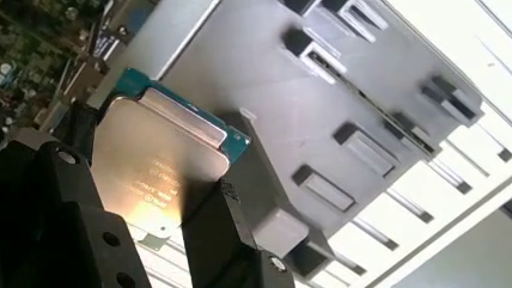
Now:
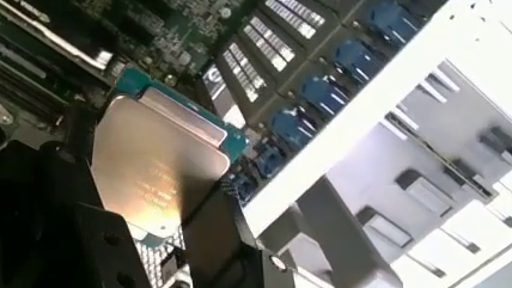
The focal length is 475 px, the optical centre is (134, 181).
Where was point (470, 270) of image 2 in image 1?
[423, 241]
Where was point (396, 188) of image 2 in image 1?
[334, 144]
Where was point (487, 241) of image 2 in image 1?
[440, 210]
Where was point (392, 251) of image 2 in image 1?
[334, 216]
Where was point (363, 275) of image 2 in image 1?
[262, 216]
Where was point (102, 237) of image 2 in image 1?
on the gripper
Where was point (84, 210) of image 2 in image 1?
on the gripper
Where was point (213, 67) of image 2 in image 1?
out of view
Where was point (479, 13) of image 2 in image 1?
out of view
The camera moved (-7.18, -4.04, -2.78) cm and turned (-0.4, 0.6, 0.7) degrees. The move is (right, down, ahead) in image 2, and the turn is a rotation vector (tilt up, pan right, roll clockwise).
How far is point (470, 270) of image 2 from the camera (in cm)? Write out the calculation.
In image 1: (423, 241)
Lens distortion: too large to triangulate
Estimated depth ≈ 47.7 cm
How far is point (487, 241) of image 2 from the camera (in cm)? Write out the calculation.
In image 1: (440, 210)
Lens distortion: too large to triangulate
Estimated depth ≈ 45.8 cm
